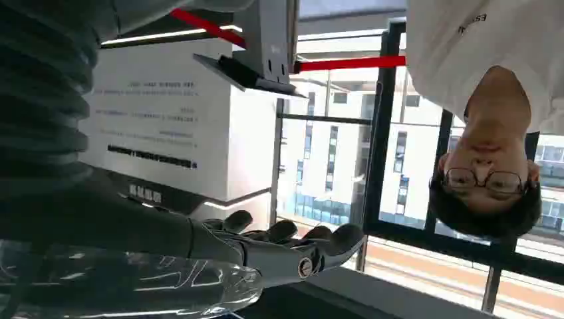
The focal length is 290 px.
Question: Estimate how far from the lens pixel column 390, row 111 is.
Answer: 3.36 m or so.

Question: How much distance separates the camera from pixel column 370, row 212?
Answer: 3.45 m or so.

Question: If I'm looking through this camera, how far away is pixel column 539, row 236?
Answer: 2.74 m, roughly.

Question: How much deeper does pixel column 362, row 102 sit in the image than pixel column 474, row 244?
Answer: About 0.74 m further away.

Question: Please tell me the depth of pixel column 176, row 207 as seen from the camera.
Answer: The camera is 3.50 m from pixel column 176, row 207.

